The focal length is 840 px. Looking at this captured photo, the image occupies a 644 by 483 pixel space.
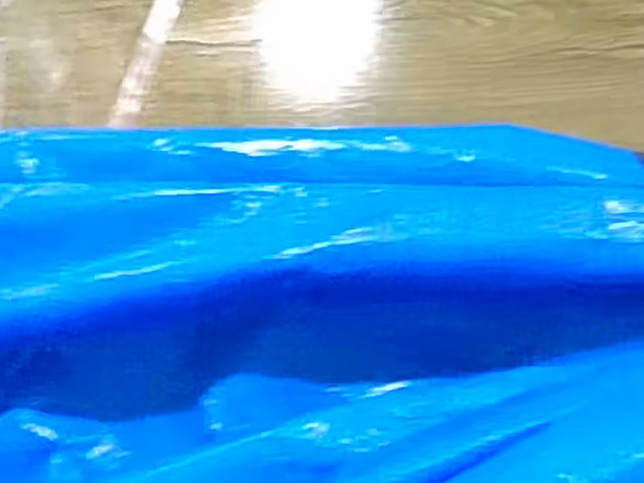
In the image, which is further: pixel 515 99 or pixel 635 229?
pixel 515 99

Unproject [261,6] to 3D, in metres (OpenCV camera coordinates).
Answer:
(-0.038, -0.148, 0.520)

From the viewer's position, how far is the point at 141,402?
417 millimetres

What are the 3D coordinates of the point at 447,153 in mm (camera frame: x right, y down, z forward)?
(64, -45, 437)

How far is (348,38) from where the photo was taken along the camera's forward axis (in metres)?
0.52

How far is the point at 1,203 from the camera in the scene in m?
0.41

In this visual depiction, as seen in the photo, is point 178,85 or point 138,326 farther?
point 178,85

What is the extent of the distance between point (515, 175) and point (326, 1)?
0.18 meters

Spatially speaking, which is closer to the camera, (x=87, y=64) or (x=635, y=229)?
(x=635, y=229)

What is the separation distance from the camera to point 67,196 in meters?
0.41

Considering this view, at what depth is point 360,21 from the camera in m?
0.52

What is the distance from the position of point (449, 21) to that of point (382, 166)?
14.6cm

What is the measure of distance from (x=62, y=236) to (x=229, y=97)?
141mm

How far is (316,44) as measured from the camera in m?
0.52

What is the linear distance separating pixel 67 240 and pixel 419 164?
18.0 cm

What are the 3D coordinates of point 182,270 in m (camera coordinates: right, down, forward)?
(-0.069, 0.014, 0.414)

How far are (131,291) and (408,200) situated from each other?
0.14 meters

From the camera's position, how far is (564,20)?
523 millimetres

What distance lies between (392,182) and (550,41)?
0.546 feet

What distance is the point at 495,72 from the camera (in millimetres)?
509

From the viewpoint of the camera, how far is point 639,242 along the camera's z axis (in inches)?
16.44
